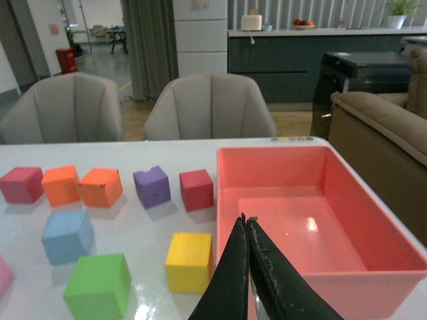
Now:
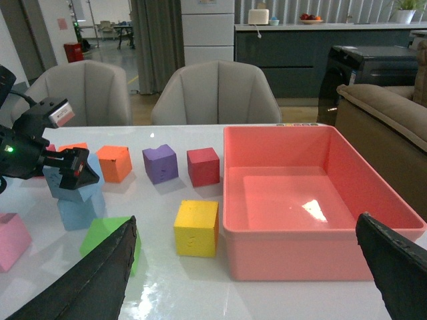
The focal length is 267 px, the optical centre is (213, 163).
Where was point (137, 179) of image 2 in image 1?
[128, 202]
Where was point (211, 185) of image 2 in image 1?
[204, 208]
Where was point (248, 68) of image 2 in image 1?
[242, 80]
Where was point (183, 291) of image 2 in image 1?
out of view
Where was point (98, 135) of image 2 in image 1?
[88, 153]
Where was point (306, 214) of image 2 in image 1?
[303, 241]
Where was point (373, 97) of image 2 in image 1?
[368, 105]
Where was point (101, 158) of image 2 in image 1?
[90, 183]
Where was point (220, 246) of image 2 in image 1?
hidden
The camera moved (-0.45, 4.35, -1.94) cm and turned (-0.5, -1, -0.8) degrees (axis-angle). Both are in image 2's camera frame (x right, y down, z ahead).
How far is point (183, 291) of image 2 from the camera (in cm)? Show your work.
Same point in image 1: out of view, so can't triangulate
Estimated depth ≈ 36.6 cm
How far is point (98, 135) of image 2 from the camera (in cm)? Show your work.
Same point in image 1: (88, 153)
Lens distortion: small
With the camera's turn undone = (88, 153) rotated by (0.5, 1, 0.8) degrees = (94, 149)
Shift in y = 149 − 135 = 14 px
Pixels from centre = 149 − 163 = -14 px
Depth = (focal length × move down − pixels from centre × move ahead) ÷ shift = (267 × 4.35 − (-14) × (-1.94)) ÷ 14 = (1161.45 − 27.16) ÷ 14 = 1134.29 ÷ 14 = 81.0 cm
